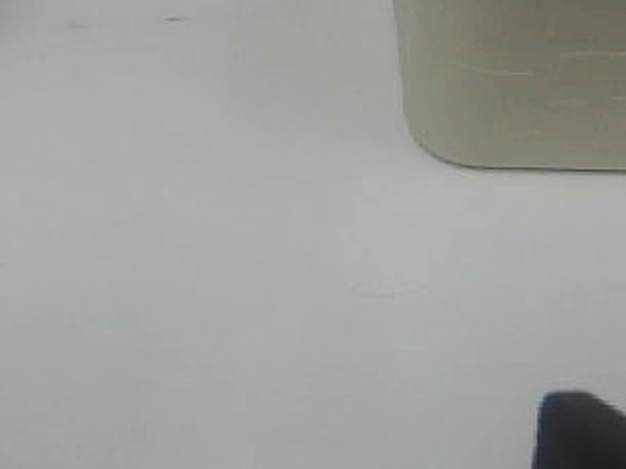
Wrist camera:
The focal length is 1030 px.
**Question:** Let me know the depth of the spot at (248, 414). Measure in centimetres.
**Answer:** 39.0 centimetres

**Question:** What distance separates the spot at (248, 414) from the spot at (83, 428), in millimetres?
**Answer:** 62 millimetres

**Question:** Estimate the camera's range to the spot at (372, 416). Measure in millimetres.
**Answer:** 393 millimetres

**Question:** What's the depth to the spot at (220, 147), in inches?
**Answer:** 18.7 inches

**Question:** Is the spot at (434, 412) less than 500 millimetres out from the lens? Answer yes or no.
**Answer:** yes

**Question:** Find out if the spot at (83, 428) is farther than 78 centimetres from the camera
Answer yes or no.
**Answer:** no

